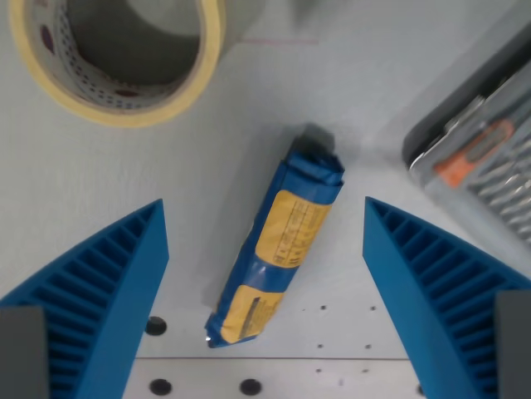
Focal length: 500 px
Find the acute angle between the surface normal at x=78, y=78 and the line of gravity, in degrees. 89°
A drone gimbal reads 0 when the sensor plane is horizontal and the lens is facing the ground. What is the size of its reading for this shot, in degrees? 27°
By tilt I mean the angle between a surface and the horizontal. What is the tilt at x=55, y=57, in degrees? 89°
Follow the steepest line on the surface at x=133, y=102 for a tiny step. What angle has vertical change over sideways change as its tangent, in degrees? 90°
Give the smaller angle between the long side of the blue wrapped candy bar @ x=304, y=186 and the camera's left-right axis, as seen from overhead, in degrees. 67°
